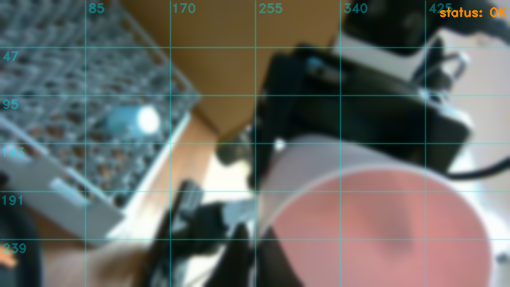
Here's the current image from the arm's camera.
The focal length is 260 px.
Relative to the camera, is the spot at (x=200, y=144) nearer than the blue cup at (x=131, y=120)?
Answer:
No.
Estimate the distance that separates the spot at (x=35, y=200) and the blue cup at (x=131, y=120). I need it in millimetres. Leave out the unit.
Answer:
202
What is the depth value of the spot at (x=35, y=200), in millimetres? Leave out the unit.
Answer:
380
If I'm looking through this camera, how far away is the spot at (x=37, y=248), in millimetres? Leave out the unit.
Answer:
352
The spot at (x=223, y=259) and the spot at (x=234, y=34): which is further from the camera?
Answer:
spot at (x=234, y=34)
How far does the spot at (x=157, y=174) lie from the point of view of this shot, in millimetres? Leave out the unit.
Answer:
633
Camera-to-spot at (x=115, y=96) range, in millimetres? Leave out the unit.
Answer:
602
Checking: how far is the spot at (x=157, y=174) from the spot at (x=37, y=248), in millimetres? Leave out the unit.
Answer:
295
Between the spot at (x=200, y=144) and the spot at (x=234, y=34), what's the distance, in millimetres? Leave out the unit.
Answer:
358
